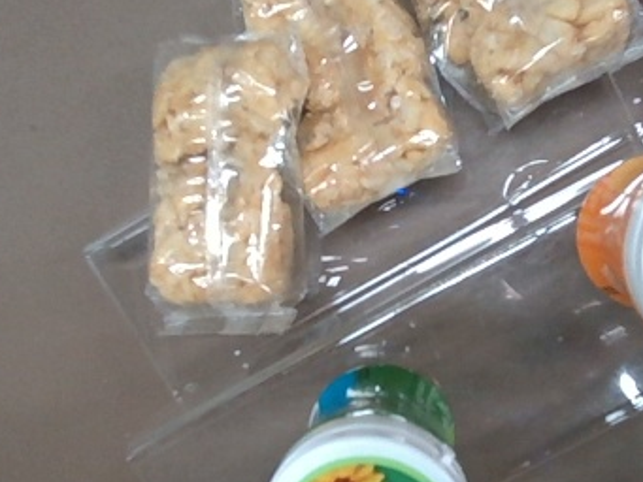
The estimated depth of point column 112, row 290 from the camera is 35.9 centimetres.
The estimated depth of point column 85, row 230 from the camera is 35.9 centimetres.
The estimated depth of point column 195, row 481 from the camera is 35.9 centimetres.
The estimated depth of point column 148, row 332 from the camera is 35.8 centimetres.
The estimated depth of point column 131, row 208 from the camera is 35.5 centimetres.
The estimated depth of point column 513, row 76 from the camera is 27.4 centimetres.
